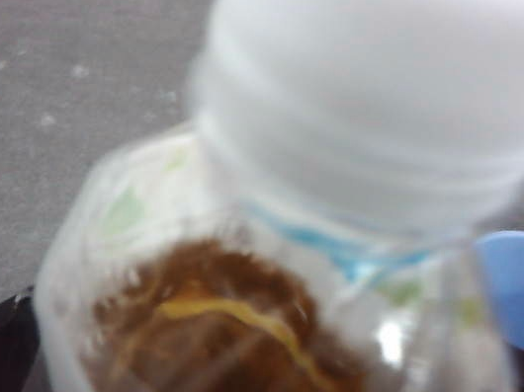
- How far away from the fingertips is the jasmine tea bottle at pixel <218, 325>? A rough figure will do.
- It's 0.07 metres.
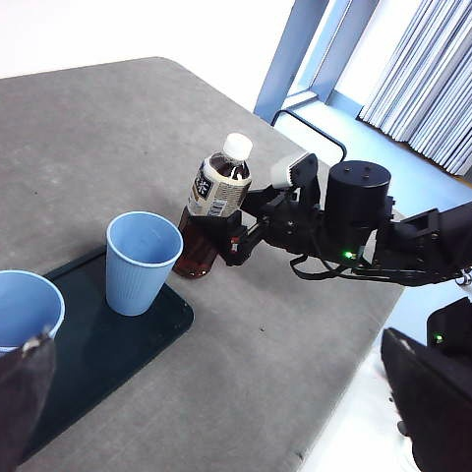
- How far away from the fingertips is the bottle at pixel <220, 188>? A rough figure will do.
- It's 0.41 metres.
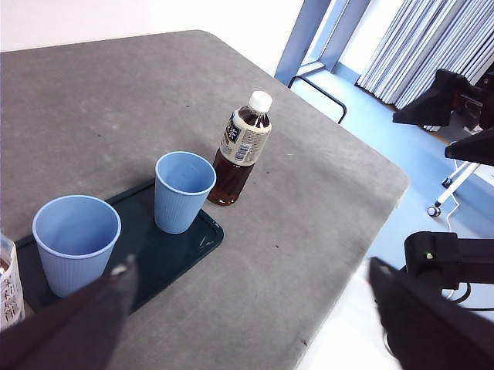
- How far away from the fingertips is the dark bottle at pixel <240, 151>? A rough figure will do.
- It's 0.43 metres.
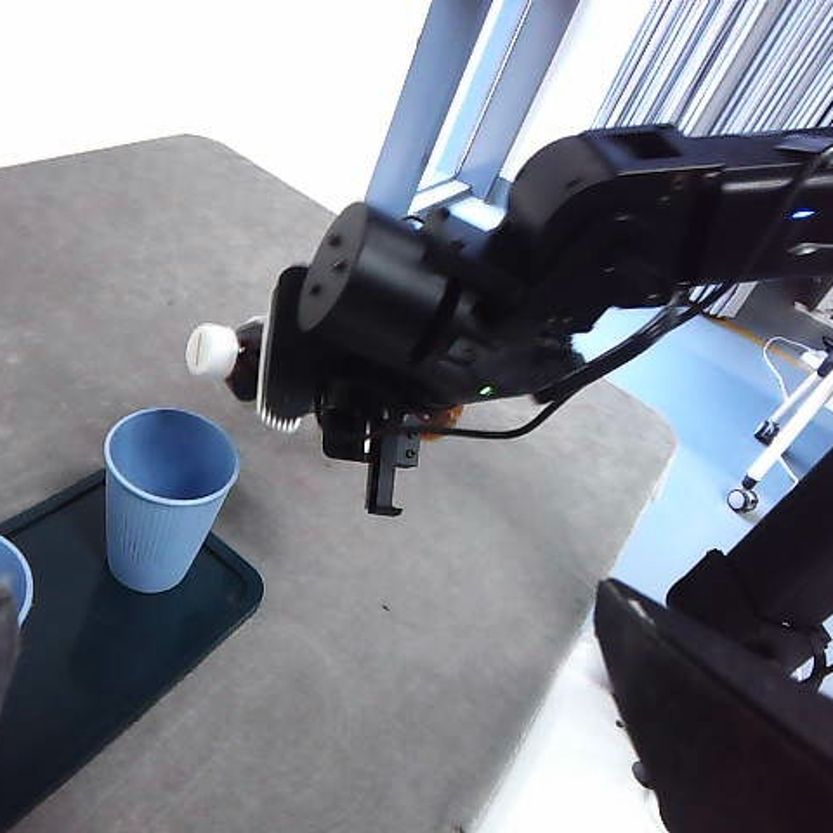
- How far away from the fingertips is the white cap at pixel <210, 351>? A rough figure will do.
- It's 0.33 metres.
